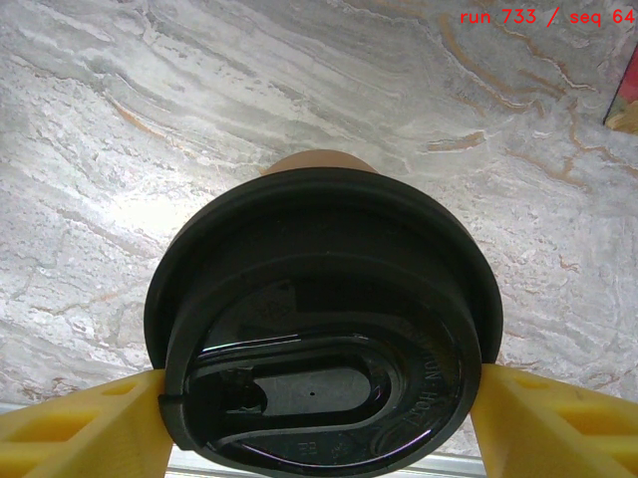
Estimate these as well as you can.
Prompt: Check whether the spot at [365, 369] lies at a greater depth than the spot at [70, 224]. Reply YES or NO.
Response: NO.

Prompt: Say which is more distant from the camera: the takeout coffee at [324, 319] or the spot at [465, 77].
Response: The spot at [465, 77].

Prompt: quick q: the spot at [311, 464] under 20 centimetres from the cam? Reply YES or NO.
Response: YES.

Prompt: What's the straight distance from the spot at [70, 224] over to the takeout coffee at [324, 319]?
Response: 15.9 centimetres.

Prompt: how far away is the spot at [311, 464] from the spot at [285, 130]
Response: 12.4 centimetres.

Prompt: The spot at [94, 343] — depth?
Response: 21.2 centimetres.

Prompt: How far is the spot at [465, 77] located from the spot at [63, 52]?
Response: 15.9 centimetres.

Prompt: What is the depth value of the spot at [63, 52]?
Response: 15.0 centimetres.

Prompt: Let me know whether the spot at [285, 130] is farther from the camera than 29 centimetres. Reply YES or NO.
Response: NO.

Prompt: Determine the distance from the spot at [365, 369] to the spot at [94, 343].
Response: 18.9 centimetres.

